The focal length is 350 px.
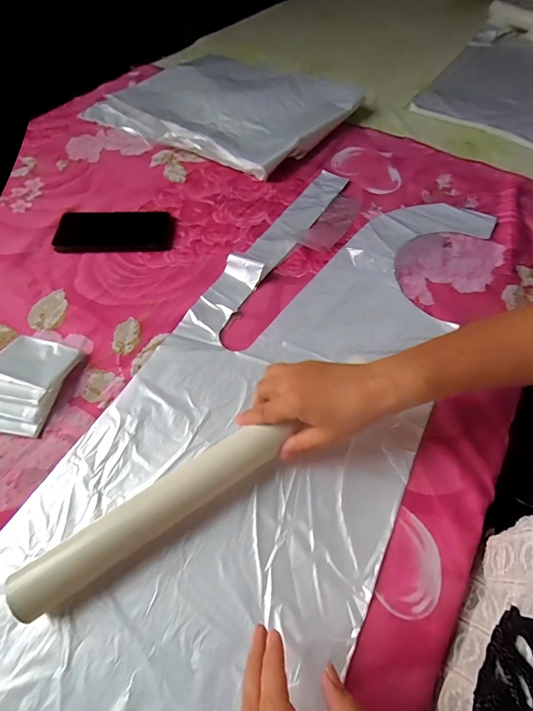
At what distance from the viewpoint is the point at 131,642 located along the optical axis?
270mm

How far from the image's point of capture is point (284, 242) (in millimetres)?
500

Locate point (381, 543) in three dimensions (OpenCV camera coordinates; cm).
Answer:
(10.3, 16.7, 31.0)

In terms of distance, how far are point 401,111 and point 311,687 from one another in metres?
0.864

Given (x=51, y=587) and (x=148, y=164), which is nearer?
(x=51, y=587)

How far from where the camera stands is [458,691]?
24.4 centimetres

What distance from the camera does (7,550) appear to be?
11.82 inches

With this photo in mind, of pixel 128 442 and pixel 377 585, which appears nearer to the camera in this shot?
pixel 377 585

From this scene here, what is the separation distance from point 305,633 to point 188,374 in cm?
26.0

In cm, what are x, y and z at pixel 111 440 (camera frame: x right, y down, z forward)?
(-15.7, 8.6, 35.4)

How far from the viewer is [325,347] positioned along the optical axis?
0.415 metres

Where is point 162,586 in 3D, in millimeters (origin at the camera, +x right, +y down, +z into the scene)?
(-87, 193, 291)

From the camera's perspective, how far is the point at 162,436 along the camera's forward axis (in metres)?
0.358

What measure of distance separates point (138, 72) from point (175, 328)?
70.1 centimetres

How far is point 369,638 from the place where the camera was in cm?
27.2

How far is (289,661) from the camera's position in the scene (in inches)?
10.48

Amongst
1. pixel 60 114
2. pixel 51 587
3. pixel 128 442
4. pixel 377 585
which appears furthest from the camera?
pixel 60 114

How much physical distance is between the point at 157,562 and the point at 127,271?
0.356m

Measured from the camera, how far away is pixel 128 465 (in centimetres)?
34.2

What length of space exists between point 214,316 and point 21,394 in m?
0.222

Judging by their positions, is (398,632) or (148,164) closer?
(398,632)

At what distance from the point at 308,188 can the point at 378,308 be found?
0.251m

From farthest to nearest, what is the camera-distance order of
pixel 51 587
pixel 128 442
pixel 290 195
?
pixel 290 195 → pixel 128 442 → pixel 51 587
